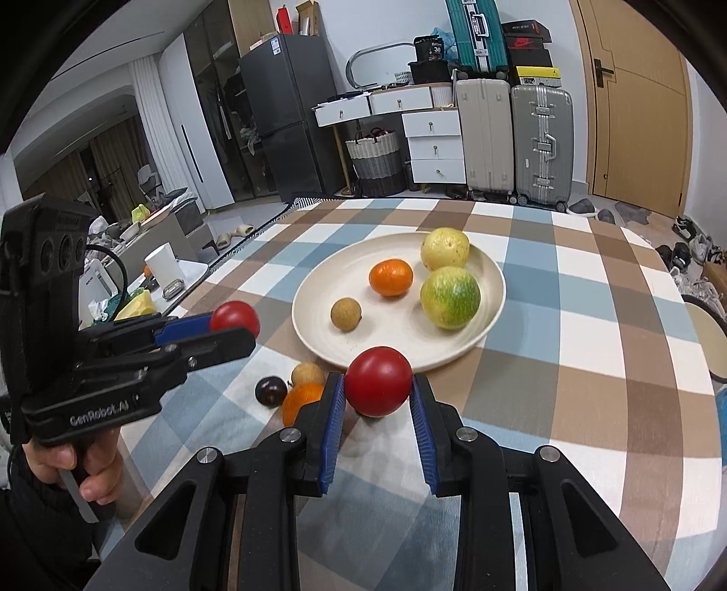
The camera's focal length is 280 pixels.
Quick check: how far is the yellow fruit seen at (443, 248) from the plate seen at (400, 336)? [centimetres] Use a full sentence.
A string stretched from the yellow fruit seen at (443, 248) to the plate seen at (400, 336) would measure 9.8 cm.
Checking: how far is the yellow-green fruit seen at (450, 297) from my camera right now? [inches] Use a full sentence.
Seen from the camera, the yellow-green fruit seen at (450, 297) lies at a depth of 8.2 in.
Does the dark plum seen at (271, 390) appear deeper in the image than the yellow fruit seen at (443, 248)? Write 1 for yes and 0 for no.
0
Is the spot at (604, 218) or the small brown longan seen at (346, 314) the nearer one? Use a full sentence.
Of the spot at (604, 218) and the small brown longan seen at (346, 314), the shallower in depth is the small brown longan seen at (346, 314).
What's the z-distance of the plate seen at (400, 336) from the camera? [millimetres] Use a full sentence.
The z-distance from the camera to the plate seen at (400, 336) is 248 mm.
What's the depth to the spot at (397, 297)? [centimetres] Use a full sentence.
The spot at (397, 297) has a depth from the camera of 28.6 cm.
